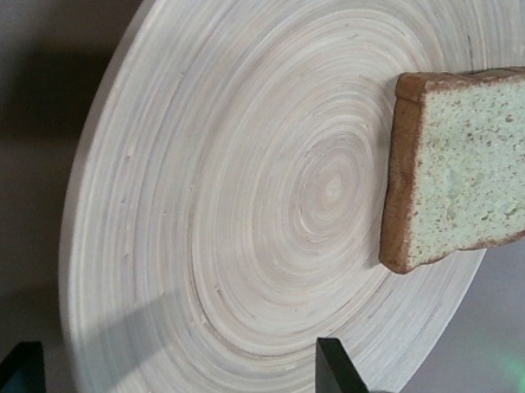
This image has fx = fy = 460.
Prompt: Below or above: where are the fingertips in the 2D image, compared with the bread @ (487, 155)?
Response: Below.

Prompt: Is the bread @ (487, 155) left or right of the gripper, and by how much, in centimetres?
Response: Right: 16.7 cm.

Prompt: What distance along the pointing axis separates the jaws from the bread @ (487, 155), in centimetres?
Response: 10.1 cm.

